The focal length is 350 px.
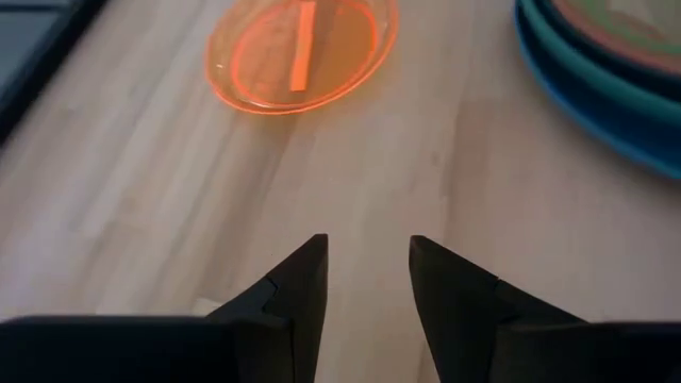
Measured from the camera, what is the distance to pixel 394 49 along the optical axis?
259mm

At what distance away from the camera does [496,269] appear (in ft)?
0.589

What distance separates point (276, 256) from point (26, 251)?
0.652 feet

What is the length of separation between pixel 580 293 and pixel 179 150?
0.272m

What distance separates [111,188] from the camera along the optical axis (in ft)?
0.857

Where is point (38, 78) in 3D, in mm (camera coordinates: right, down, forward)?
(-293, -113, 329)

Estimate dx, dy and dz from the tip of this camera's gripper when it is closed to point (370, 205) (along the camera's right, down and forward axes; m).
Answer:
(0.007, -0.013, 0.100)

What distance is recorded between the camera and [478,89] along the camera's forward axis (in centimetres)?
22.8

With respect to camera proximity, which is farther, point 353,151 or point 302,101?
point 302,101

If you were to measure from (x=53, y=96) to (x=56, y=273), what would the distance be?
0.189 meters

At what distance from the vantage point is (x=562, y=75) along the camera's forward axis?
0.620ft

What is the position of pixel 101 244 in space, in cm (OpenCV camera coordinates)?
(-17.0, 3.5, 24.1)

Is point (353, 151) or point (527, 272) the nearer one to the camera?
point (527, 272)

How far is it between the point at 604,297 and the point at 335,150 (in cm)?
16.7

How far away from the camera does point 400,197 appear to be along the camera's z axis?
0.683 feet

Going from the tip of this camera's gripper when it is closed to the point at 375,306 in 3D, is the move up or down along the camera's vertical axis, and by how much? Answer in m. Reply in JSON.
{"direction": "down", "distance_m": 0.041}

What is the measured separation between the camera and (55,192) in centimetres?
27.2

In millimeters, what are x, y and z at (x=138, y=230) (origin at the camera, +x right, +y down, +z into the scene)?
(-143, 25, 239)

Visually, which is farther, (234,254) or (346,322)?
(234,254)

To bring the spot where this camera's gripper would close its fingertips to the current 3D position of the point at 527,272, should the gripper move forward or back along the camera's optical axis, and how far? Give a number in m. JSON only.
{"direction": "forward", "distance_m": 0.066}

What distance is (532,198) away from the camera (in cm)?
19.1

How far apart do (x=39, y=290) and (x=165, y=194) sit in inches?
4.16

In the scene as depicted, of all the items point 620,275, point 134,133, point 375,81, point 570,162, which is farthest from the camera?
point 134,133

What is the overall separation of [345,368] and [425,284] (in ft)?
0.355

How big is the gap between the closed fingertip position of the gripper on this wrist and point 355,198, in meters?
0.106

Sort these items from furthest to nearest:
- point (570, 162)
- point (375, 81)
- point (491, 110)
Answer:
point (375, 81) → point (491, 110) → point (570, 162)

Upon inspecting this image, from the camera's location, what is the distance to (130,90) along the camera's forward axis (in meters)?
0.306
